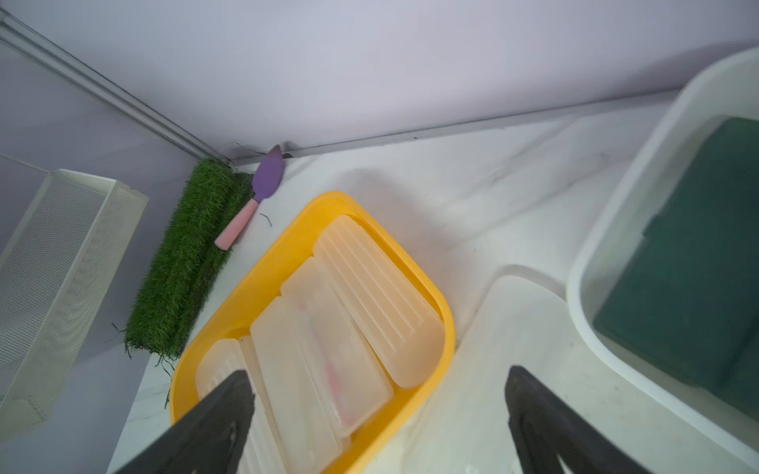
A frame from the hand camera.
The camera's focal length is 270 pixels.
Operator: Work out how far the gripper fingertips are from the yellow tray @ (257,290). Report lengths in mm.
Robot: 339
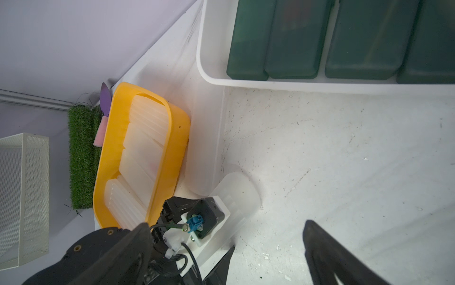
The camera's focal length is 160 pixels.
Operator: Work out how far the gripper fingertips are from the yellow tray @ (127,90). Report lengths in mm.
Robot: 436
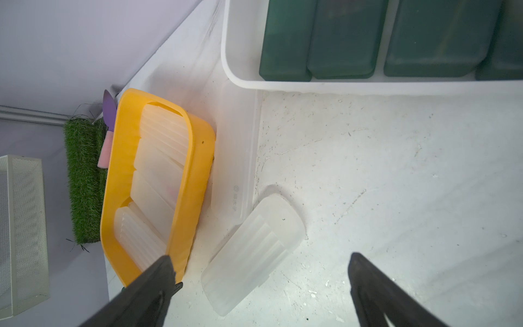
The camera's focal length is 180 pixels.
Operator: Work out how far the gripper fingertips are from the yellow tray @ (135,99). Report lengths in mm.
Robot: 419
